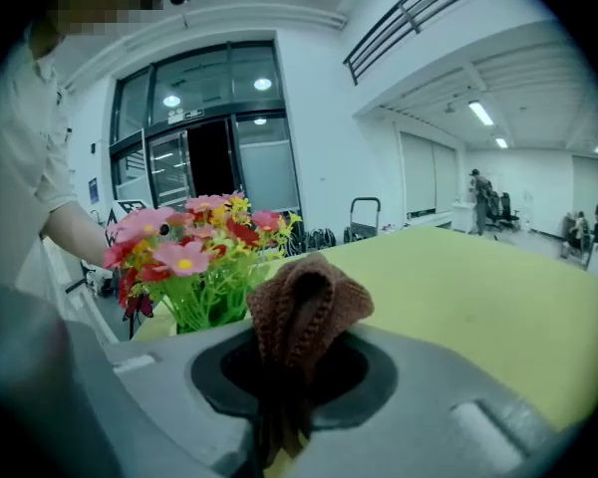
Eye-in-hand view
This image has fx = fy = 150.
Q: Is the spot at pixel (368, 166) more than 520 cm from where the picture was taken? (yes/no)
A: No
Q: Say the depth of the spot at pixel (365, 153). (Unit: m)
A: 2.487 m
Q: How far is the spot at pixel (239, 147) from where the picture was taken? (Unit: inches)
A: 85.5 in
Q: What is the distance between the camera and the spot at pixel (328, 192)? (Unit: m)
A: 2.498 m
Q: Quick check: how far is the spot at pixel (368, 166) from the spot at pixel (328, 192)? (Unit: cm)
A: 99.8 cm
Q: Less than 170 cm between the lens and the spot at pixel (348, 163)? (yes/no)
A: No
